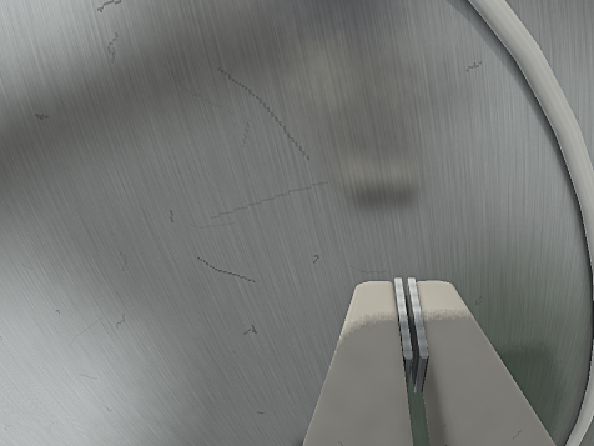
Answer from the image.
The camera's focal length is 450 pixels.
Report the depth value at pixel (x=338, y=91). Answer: 0.085 meters, roughly.
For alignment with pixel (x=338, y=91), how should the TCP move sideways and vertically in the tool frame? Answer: About 0.012 meters to the left and 0.034 meters up.
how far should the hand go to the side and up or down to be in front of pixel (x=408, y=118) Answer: Just 0.001 meters to the right and 0.029 meters up.
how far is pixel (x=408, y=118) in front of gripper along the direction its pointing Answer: About 0.019 meters along the axis.
